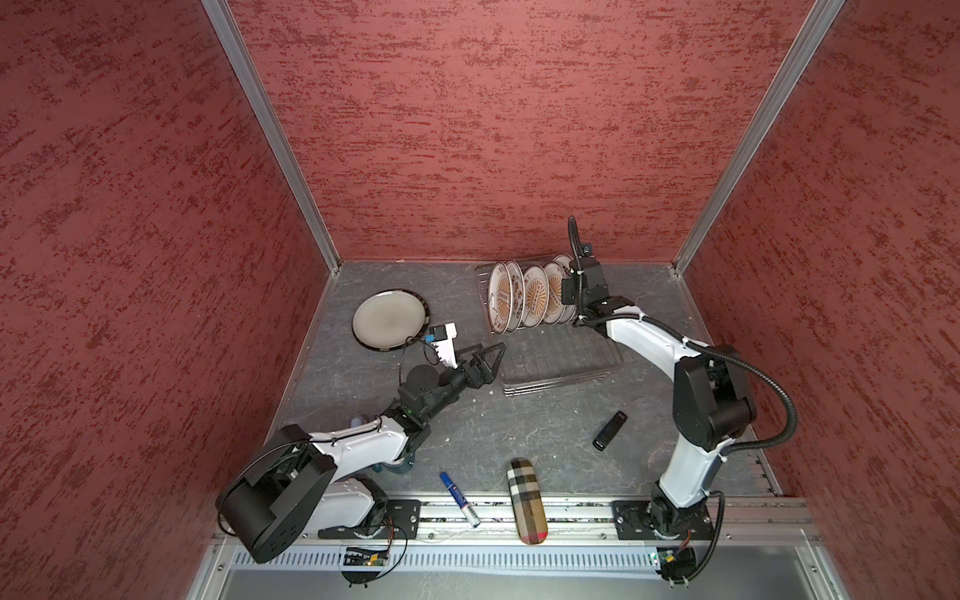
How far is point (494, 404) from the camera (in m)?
0.925
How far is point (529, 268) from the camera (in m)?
1.059
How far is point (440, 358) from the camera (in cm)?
72.9
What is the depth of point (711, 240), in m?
1.130
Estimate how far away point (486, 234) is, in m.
1.188
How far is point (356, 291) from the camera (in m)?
1.170
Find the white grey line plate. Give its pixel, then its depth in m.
(387, 319), 1.063 m
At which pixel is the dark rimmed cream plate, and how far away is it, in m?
(387, 320), 1.062 m
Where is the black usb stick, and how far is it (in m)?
(601, 441), 0.837 m
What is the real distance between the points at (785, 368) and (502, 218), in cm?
82.4
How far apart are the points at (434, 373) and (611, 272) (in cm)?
81.4
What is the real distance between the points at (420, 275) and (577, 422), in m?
0.675
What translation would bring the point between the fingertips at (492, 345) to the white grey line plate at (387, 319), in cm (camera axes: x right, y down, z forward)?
-30.7, -4.1, 26.6
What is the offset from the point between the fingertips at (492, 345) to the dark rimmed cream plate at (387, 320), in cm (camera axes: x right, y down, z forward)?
-30.6, -4.0, 26.5
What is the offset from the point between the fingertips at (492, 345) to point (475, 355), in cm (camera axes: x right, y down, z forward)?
-3.3, 0.6, -9.7
